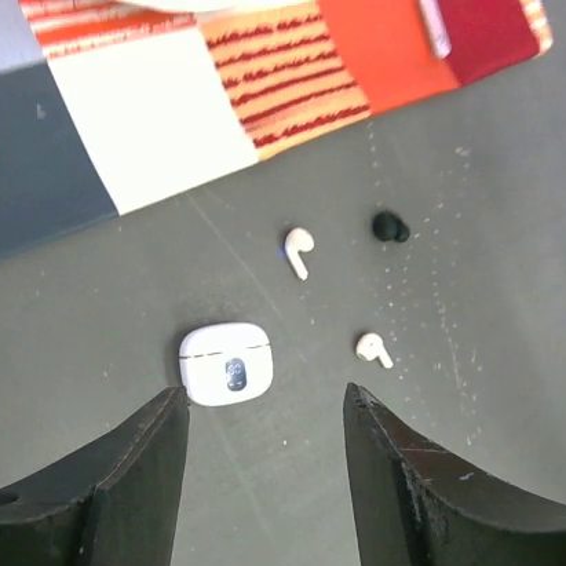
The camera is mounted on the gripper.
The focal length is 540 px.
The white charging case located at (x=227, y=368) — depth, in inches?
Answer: 11.7in
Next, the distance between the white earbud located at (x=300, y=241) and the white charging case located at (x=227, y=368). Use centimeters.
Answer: 9.5cm
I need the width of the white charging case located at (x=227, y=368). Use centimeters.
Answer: 5.3cm
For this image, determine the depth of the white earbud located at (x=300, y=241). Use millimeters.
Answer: 335mm
